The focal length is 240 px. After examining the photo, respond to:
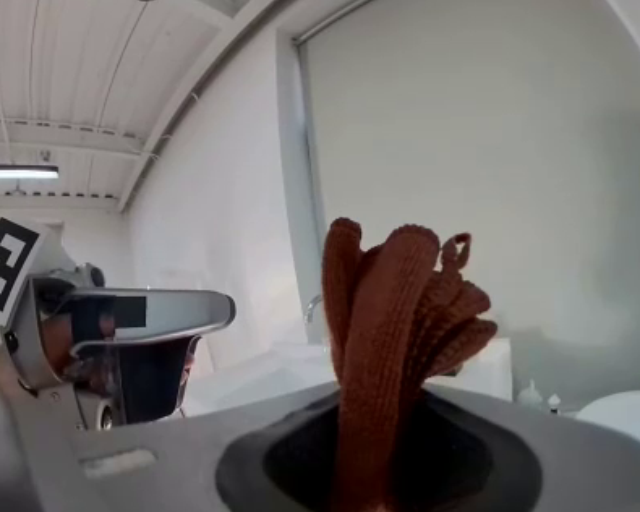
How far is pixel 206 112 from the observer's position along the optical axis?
1777 mm

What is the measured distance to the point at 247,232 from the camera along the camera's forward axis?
1.332m

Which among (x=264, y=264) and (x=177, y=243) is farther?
(x=177, y=243)

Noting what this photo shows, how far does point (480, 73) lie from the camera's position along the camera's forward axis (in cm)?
69.3

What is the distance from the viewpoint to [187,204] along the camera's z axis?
6.338 feet

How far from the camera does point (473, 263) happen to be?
29.20 inches

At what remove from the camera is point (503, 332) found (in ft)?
2.193

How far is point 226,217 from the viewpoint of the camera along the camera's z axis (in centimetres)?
148.4

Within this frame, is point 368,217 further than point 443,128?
Yes

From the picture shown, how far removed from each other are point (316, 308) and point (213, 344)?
1.005 m

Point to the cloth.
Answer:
(389, 316)

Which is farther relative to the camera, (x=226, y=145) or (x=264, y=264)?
(x=226, y=145)

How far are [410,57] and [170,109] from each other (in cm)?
213.3

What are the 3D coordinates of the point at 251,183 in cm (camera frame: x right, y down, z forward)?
(-36.9, -38.1, 130.3)

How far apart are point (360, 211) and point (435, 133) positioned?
448 mm

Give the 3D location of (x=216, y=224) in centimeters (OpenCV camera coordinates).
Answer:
(-67.0, -20.1, 157.5)

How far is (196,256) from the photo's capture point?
70.48 inches

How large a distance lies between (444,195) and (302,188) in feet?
2.248
